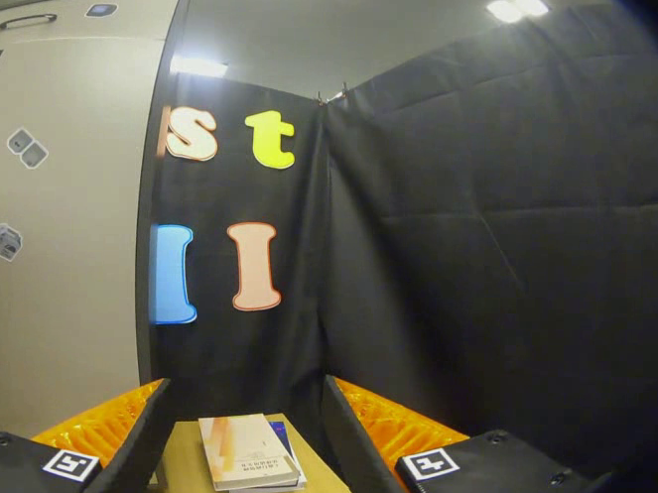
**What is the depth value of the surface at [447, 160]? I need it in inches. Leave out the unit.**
30.7

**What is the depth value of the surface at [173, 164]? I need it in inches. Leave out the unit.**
33.3

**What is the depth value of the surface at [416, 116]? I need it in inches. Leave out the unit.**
34.5

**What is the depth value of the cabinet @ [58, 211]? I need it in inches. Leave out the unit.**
9.9

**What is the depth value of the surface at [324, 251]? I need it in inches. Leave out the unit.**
45.8

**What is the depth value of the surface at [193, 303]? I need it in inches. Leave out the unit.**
32.5

